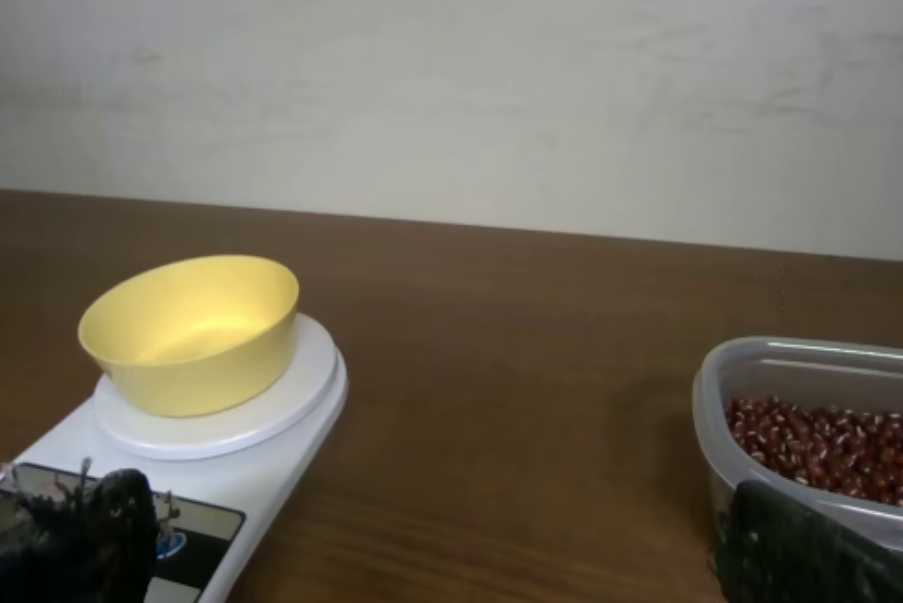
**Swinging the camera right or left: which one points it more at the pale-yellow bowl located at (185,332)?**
Left.

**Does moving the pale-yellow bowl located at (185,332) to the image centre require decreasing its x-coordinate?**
No.

